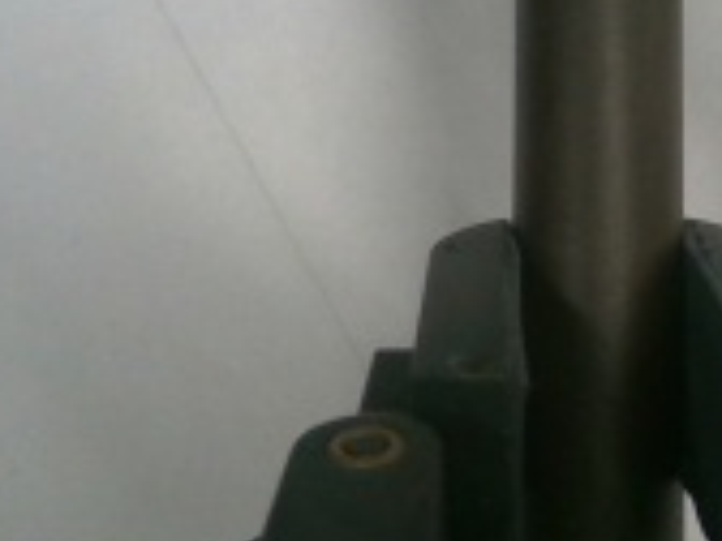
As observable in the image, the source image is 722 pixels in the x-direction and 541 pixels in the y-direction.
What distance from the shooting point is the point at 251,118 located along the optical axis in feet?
0.544

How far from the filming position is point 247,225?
16.2cm

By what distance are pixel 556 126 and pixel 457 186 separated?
0.072 meters

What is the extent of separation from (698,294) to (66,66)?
126mm

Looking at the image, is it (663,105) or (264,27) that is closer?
(663,105)

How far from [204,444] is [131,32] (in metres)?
0.074

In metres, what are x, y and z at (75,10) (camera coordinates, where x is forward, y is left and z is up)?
(0.175, 0.050, 0.046)

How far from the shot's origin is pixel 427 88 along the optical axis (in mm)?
162

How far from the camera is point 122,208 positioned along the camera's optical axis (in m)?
0.166

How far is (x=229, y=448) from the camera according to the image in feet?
0.508

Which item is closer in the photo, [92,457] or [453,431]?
[453,431]

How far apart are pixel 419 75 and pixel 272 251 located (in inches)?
1.55

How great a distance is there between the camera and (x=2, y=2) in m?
0.177

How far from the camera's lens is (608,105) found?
0.276 ft

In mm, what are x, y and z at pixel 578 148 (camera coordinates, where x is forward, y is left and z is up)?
(84, -20, 11)

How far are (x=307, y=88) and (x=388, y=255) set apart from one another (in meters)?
0.033

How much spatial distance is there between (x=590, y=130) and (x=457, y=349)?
2.5cm

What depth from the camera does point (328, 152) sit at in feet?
0.532

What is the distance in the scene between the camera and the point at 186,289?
0.529 feet

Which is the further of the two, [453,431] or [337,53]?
[337,53]

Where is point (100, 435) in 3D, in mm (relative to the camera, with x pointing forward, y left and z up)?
(158, 41, -27)
